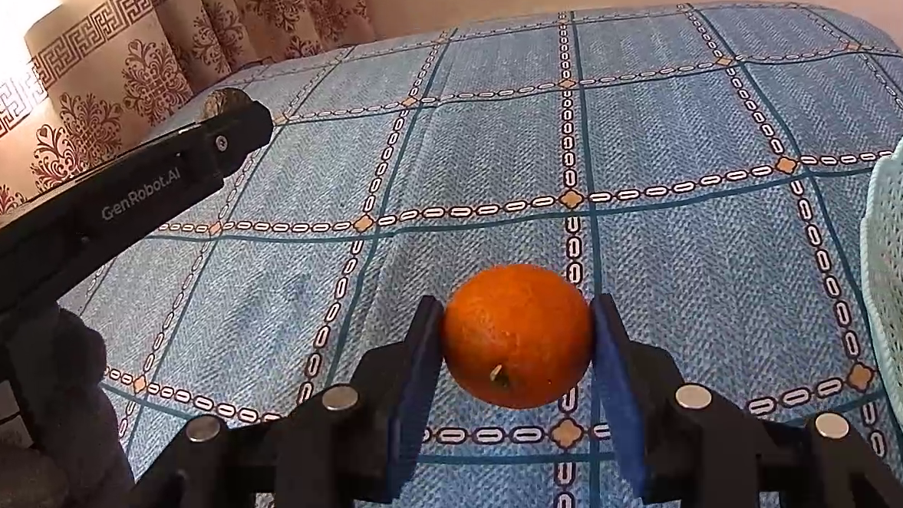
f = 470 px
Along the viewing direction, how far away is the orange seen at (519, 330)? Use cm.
10.4 cm.
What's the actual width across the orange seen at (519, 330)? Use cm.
3.6 cm or so.
